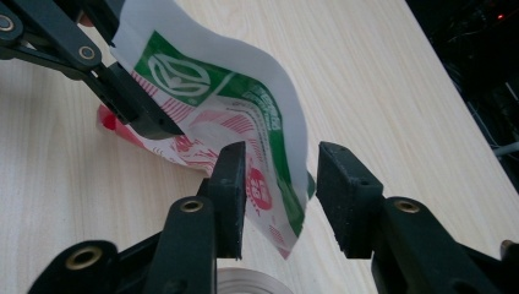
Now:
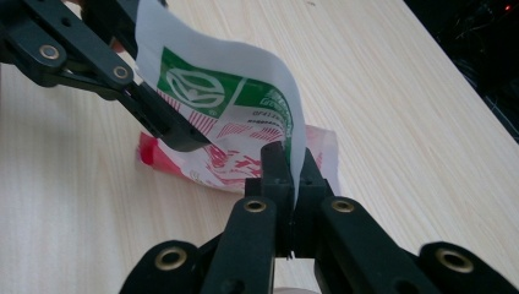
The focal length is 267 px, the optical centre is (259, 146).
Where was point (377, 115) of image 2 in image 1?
[359, 105]
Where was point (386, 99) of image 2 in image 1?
[370, 90]
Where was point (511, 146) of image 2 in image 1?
[483, 148]
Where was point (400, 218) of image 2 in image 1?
hidden
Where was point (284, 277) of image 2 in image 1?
[245, 258]
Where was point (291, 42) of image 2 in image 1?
[280, 20]
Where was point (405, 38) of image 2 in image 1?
[397, 31]
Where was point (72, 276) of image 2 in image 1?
[13, 241]
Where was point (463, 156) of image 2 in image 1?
[438, 154]
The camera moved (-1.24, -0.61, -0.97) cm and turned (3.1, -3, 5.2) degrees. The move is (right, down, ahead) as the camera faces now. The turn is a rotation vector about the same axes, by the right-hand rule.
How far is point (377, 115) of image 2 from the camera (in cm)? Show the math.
In image 1: (359, 105)
Lens distortion: small
Corrected for the turn = (359, 105) rotated by (-3.1, 3, -5.2) degrees = (371, 109)
Shift in x = 371 − 377 = -6 px, too small to triangulate
Depth by eye ≈ 33.5 cm
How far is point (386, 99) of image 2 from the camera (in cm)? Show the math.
In image 1: (370, 90)
Lens distortion: small
Corrected for the turn = (370, 90) rotated by (-3.1, 3, -5.2) degrees = (380, 93)
Shift in x = 380 − 386 = -6 px, too small to triangulate
Depth by eye ≈ 35.3 cm
